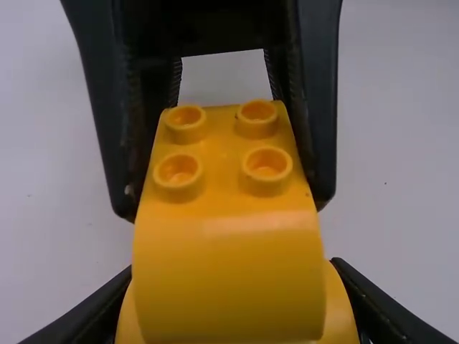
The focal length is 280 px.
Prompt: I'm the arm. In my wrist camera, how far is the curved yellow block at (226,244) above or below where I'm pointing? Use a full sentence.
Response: In the gripper's frame, the curved yellow block at (226,244) sits relative to its pointing line, up or down, at 3.8 cm up.

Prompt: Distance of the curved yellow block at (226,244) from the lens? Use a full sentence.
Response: The depth of the curved yellow block at (226,244) is 5.3 cm.

